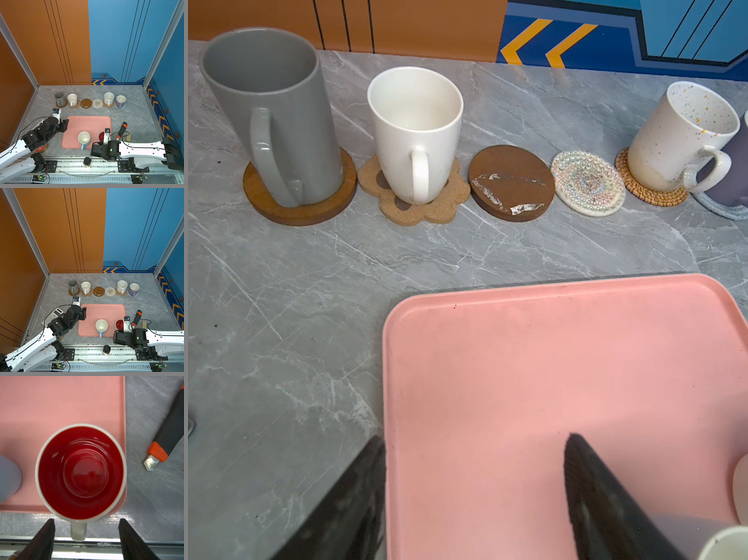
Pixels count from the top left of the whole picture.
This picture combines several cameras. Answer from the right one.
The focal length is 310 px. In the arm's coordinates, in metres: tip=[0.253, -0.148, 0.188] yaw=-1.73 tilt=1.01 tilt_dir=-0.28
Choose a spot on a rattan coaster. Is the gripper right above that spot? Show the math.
Rattan coaster: at (652, 188)
Spot straight below the gripper: (430, 468)
Offset right in the picture ≈ 0.272 m
Offset up in the picture ≈ 0.301 m
Picture right, in the arm's axes = (cos(yaw), sin(yaw)) = (cos(-1.73), sin(-1.73)) = (-0.159, -0.987)
Picture up, in the arm's axes = (-sin(yaw), cos(yaw)) = (0.987, -0.159)
Move = offset right · picture right + offset up · picture up = 0.272 · (-0.159, -0.987) + 0.301 · (0.987, -0.159) = (0.254, -0.316) m
Goal = tip + move = (0.253, -0.148) + (0.254, -0.316) = (0.507, -0.464) m
Length of the move = √(0.254² + (-0.316)²) = 0.405 m
Lined up (within 0.02 m)? 0.405 ≥ 0.02, so no
